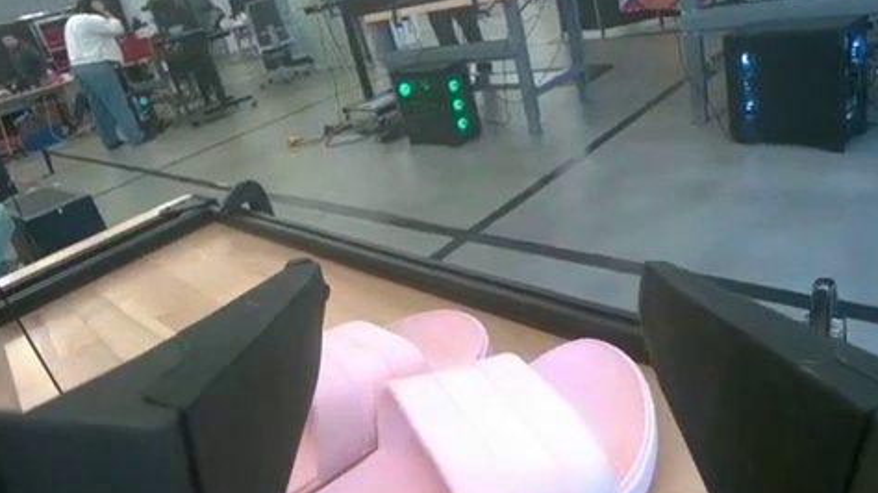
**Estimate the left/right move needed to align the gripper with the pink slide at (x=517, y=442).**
Right: 1.0 inches

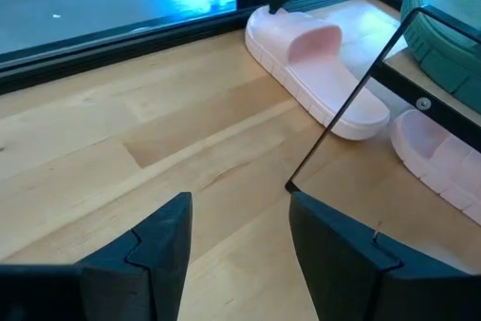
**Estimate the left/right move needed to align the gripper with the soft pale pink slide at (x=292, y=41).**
Right: 3.8 inches

